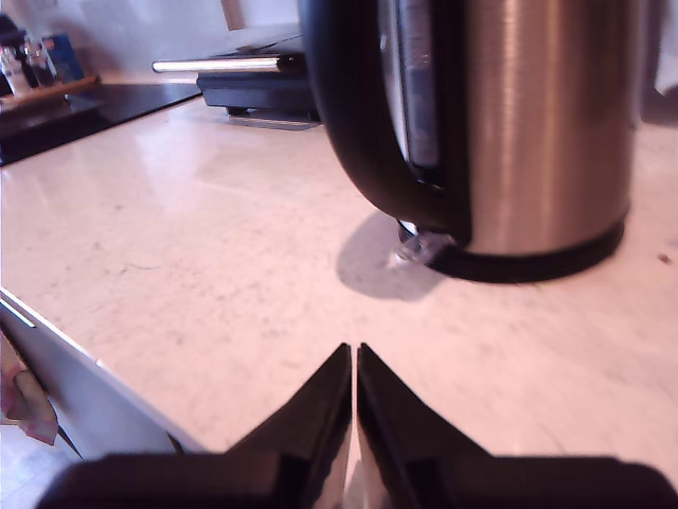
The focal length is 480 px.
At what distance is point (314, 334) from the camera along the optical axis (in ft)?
0.925

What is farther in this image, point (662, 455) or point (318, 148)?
point (318, 148)

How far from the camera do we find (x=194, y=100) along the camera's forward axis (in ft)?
3.171

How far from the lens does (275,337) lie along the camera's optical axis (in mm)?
285

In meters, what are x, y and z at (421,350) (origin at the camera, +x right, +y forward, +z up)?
(0.040, 0.256, -0.051)

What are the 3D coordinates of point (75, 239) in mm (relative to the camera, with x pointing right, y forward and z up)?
(-256, 462, 15)

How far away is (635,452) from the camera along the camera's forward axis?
18.8 centimetres

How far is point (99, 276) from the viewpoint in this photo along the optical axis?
0.389 m

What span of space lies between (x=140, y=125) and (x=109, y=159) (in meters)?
0.186

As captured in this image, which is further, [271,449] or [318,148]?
[318,148]

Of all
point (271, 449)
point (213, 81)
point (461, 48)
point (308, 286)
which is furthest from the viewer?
point (213, 81)

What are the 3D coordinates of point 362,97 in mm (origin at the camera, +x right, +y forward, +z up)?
(7, 198, 65)

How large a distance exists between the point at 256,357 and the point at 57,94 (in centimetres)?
140.7

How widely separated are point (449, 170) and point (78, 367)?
0.269 metres

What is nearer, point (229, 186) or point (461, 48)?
point (461, 48)

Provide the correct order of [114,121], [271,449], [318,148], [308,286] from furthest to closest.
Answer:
[114,121]
[318,148]
[308,286]
[271,449]

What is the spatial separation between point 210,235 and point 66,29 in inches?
53.49

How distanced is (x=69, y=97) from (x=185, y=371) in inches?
49.00

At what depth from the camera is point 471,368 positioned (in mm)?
239

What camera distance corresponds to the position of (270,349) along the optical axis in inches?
10.90

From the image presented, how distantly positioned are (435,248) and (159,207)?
33.0cm

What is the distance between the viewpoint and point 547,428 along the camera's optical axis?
0.204 m

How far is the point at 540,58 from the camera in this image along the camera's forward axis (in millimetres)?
229
